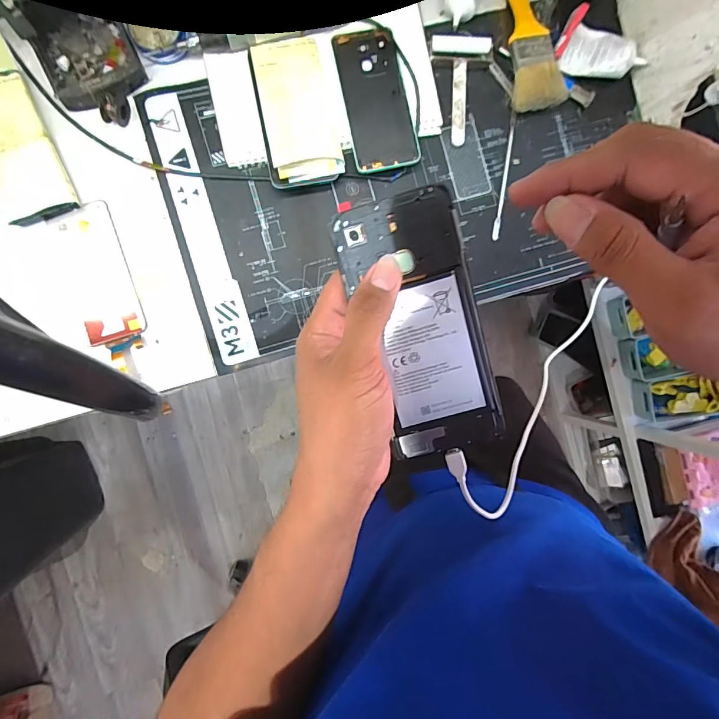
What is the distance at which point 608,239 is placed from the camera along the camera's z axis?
17.2cm

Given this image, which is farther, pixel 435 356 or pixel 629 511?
pixel 629 511

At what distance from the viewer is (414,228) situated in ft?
0.79

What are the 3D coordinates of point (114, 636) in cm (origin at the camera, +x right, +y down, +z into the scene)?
(-71.2, 80.5, 123.2)

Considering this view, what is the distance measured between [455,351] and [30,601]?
5.044 ft

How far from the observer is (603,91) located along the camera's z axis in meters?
0.53

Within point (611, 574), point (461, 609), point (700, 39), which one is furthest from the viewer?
point (700, 39)

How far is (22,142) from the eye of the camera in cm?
45.2

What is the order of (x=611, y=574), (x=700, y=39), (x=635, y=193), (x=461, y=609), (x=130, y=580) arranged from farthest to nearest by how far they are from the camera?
(x=130, y=580), (x=700, y=39), (x=611, y=574), (x=461, y=609), (x=635, y=193)

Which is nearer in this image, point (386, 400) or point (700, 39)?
point (386, 400)

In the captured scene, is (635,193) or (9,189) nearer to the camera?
(635,193)

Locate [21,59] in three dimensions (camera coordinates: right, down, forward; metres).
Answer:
(-0.372, -0.330, 0.466)

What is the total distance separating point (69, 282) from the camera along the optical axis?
47.8 centimetres

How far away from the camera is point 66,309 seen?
477 mm

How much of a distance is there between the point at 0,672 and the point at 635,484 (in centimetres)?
184.4

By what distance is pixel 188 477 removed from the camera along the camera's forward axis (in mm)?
1267

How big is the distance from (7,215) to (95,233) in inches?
3.43

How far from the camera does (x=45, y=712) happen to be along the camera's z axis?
1168mm

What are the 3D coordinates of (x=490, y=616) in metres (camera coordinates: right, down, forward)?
(0.068, 0.134, 0.221)

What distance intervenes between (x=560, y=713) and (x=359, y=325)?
0.19m

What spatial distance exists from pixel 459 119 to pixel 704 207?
0.41m

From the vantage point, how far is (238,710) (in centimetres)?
25.0

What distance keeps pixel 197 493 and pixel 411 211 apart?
49.30 inches
